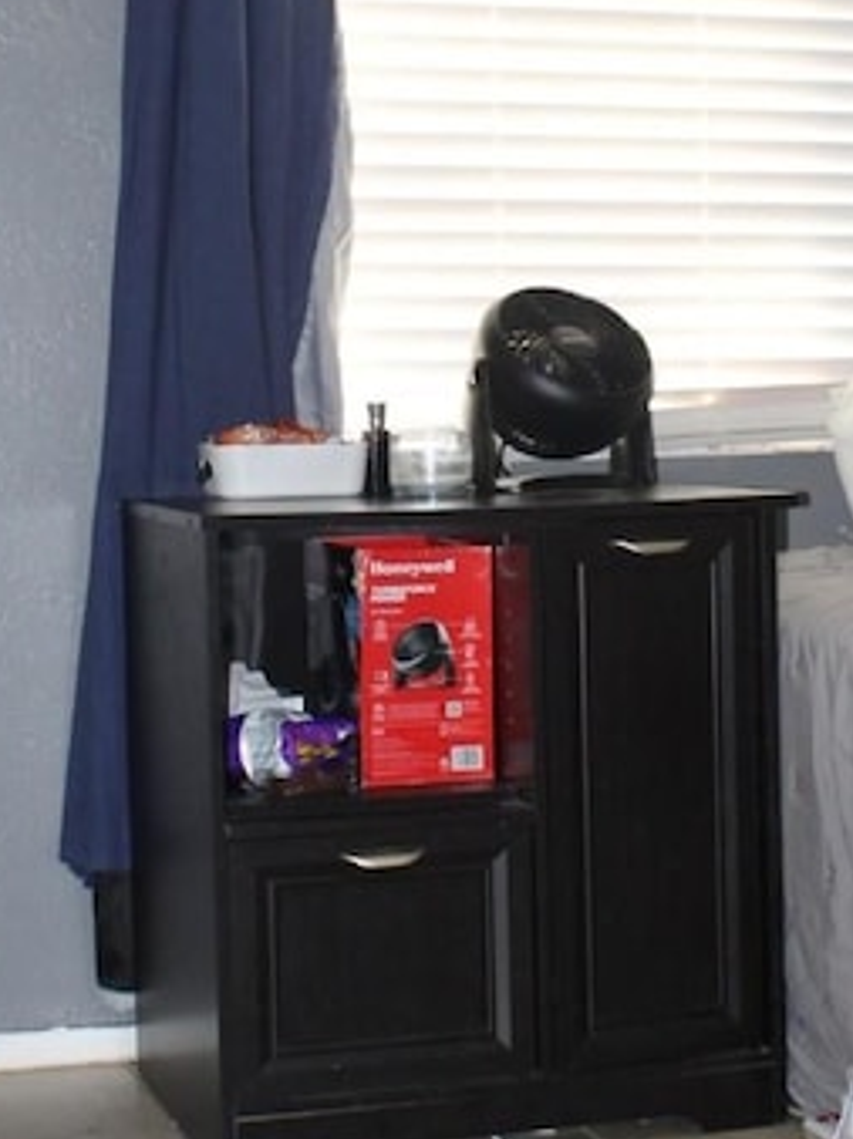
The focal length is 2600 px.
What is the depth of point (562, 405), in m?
3.486
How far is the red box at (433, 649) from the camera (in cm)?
315.0
